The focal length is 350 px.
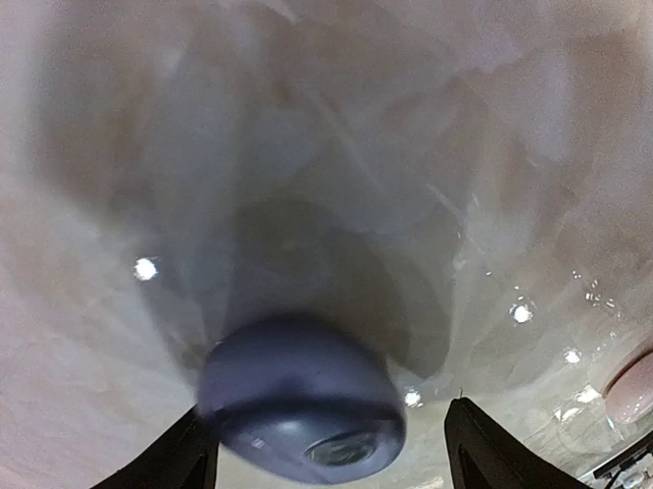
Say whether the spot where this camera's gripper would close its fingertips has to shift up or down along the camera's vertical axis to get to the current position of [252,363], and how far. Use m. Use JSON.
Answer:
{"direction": "up", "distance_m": 0.027}

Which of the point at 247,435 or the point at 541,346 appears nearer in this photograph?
the point at 247,435

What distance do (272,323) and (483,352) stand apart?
6.6 centimetres

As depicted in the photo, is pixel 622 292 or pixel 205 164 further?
pixel 622 292

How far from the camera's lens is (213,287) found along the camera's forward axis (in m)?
0.079

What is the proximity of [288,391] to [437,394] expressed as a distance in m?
0.068

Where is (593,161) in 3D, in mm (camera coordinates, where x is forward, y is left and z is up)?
(65, -63, 19)

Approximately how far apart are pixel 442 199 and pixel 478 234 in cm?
1.4

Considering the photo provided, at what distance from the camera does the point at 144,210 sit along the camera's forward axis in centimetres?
6.7

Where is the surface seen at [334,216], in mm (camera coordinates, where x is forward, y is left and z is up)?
(70, -1, 5)

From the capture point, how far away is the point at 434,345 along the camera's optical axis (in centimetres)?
9.4

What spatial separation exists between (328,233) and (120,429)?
0.137 metres

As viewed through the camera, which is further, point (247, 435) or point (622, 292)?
point (622, 292)

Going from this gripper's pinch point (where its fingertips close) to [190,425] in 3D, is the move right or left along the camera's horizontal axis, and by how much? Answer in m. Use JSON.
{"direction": "left", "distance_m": 0.037}

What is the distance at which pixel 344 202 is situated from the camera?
0.225ft

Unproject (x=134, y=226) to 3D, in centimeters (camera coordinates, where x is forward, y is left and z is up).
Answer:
(6.9, 4.3, 0.4)

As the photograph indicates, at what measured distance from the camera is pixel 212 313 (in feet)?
0.273

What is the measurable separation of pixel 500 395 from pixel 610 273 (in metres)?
0.063

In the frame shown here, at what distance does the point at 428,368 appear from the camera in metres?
0.100

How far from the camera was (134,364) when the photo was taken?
0.311ft

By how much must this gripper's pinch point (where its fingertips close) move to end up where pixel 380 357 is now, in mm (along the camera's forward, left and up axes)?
(2, -14, 20)

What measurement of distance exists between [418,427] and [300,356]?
83mm

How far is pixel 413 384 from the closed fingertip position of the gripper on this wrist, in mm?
30

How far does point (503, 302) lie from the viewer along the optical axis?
86mm

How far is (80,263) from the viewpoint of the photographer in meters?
0.073
